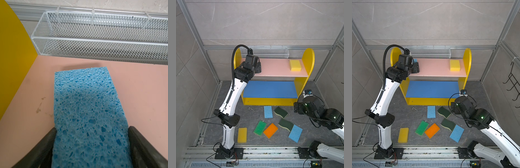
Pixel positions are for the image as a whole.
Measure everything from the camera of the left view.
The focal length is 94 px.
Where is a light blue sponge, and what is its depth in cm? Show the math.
Location: (87, 102)
Edges: (54, 117), (125, 117)
Span in pixels = 125 - 54 = 71 px
Actual span ~ 6.6 cm
Depth = focal length * actual span / span in pixels = 94 * 6.6 / 71 = 8.7 cm
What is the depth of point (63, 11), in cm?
24.0
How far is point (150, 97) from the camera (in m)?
0.13
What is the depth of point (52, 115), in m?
0.11
